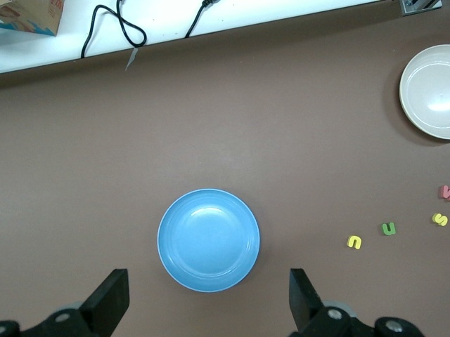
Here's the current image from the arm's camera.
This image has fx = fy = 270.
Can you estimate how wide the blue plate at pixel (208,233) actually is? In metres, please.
0.196m
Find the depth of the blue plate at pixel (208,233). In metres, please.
0.542m
